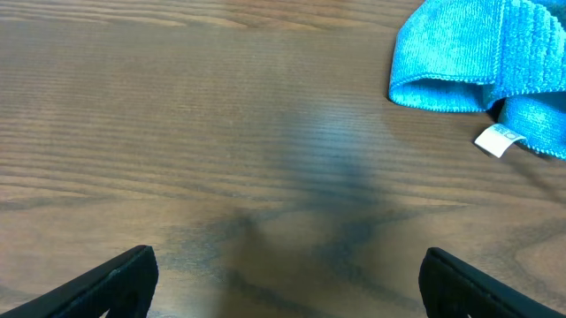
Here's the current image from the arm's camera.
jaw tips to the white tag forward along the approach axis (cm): 13.7
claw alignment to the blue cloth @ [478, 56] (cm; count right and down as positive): 13.5, -5.0
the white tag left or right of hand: right
